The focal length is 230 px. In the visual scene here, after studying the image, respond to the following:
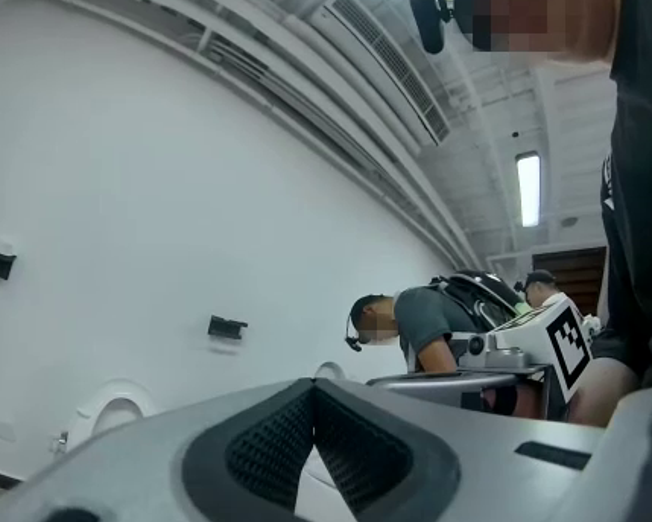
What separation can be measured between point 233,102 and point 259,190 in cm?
64.8

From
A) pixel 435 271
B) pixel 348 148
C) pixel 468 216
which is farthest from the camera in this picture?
pixel 435 271

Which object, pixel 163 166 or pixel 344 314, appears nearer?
pixel 163 166

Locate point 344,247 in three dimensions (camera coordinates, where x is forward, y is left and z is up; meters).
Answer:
(1.824, -0.146, 0.110)

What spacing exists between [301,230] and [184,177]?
795 mm

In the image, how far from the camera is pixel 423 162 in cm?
215.5

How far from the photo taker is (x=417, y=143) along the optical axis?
1693mm

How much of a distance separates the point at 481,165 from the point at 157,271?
108.24 inches

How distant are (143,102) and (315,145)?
1233 mm

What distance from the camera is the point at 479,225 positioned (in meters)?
2.874

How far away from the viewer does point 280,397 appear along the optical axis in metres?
0.088

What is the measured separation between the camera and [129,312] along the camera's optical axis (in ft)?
2.595

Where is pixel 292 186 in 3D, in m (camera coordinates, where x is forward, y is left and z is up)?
(1.541, 0.228, 0.520)

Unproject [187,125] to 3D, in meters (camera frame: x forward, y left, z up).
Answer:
(1.053, 0.763, 0.770)

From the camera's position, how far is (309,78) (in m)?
1.246

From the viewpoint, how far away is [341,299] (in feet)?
5.635

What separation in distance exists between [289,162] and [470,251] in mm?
2790

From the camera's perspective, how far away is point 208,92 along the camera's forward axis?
3.780 feet

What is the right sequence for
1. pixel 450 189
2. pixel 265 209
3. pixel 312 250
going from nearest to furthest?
1. pixel 265 209
2. pixel 312 250
3. pixel 450 189

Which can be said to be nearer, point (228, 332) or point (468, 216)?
point (228, 332)

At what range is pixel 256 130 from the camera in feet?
4.526

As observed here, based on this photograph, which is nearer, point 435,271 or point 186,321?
point 186,321

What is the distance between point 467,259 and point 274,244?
10.615ft
